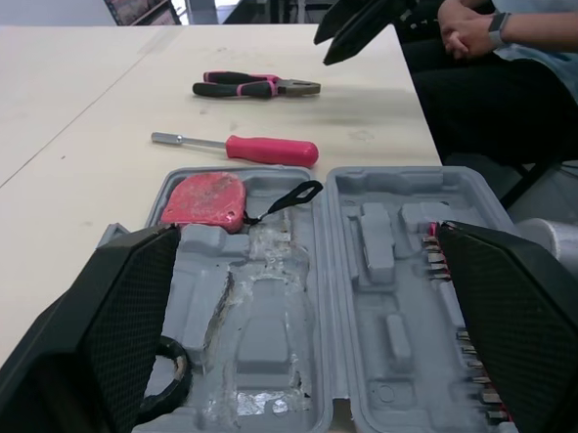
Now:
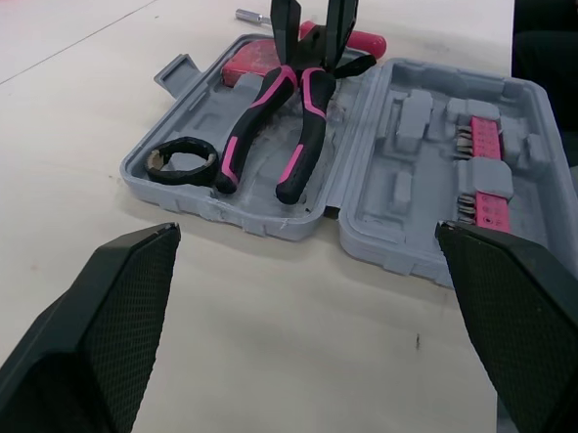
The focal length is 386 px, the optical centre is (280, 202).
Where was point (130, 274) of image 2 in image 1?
on the gripper
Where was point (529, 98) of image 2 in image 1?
[470, 185]
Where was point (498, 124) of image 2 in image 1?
hidden
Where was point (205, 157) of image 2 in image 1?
[174, 362]
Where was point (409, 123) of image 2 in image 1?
[376, 251]
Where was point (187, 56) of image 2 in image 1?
[117, 225]
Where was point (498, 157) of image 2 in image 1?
hidden
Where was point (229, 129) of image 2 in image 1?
[190, 310]
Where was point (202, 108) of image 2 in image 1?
hidden
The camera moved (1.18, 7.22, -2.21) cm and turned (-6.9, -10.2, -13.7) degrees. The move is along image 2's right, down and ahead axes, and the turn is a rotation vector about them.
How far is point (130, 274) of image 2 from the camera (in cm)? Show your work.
Match in image 1: it moves with the camera, so can't triangulate
Depth by eye ≈ 7.1 cm
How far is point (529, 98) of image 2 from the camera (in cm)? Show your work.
Match in image 1: (470, 185)
Lens distortion: small
With the camera's turn undone = (470, 185) rotated by (6.9, 10.2, 13.7) degrees = (570, 194)
Parallax in y = 194 − 98 = 96 px
Pixels from centre = 194 − 202 = -8 px
Depth = (focal length × move down − pixels from centre × move ahead) ÷ parallax = (386 × 7.22 − (-8) × (-2.21)) ÷ 96 = (2786.92 − 17.68) ÷ 96 = 2769.24 ÷ 96 = 28.8 cm
